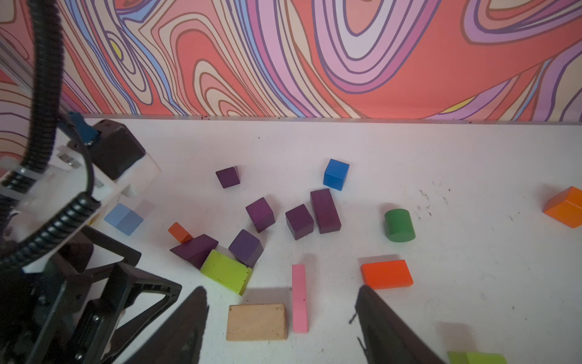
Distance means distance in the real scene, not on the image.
point-to-point distance the point at [120, 271]–the point at [498, 224]: 42.2 cm
farther from lens, the point at [268, 163] or the point at [120, 271]: the point at [268, 163]
3D distance between the point at [268, 163] and the point at [158, 17]: 31.8 cm
the point at [294, 93] camera distance: 43.6 cm
depth to the point at [498, 224]: 27.1 cm
